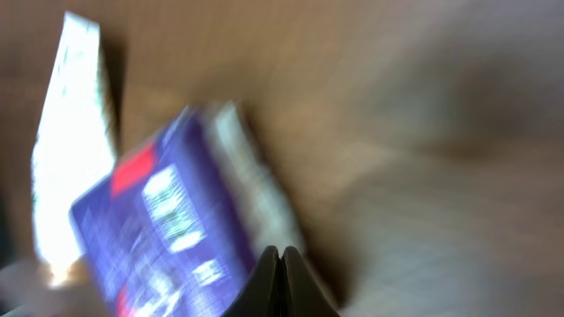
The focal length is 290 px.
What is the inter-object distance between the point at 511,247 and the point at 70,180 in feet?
0.890

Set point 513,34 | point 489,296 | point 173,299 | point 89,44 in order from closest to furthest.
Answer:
1. point 513,34
2. point 489,296
3. point 173,299
4. point 89,44

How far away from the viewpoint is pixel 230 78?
6.34 inches

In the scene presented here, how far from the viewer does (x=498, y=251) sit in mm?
113

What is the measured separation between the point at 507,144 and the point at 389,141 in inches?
1.63

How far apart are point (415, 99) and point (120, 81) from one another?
7.92 inches

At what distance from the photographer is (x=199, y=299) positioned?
0.138 metres

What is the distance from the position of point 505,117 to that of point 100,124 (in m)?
0.241

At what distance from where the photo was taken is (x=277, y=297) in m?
0.069

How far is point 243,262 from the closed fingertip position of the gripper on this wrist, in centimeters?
4.3

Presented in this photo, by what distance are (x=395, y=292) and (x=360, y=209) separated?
0.146 ft

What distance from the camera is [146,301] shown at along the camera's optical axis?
153 millimetres

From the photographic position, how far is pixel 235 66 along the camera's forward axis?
0.517 feet

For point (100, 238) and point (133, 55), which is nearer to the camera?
point (100, 238)

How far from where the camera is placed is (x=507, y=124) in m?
0.104

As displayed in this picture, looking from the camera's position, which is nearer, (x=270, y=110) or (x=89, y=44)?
(x=270, y=110)

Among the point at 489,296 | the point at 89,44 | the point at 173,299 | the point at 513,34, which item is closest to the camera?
the point at 513,34

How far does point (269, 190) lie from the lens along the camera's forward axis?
0.506ft

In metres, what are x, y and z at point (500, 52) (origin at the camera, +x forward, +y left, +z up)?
(0.100, -0.079, 0.037)

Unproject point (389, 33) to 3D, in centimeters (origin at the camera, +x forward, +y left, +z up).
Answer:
(11.7, -4.5, 5.1)

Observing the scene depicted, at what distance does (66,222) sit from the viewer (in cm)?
22.2

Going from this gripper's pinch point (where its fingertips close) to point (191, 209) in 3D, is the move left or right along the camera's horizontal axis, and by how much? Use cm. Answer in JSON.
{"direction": "left", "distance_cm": 4.1}

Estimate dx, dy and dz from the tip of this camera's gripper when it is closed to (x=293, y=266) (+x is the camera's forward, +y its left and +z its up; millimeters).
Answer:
(-18, -4, 5)

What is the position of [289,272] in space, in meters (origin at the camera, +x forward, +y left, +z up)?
(0.073, -0.003, -0.029)

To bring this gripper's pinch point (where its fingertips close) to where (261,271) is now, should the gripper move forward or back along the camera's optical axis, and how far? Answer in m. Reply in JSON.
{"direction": "back", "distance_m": 0.021}

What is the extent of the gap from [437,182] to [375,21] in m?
0.072
